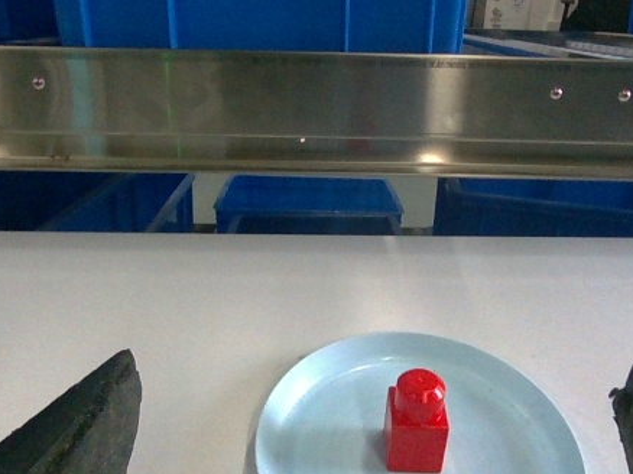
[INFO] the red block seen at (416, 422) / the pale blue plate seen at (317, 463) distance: 64 millimeters
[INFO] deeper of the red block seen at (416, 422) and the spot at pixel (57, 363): the spot at pixel (57, 363)
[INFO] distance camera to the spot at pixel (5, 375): 393 millimeters
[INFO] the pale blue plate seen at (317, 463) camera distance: 327 millimeters
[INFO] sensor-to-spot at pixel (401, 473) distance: 321 millimeters
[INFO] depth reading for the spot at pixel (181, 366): 403 millimeters
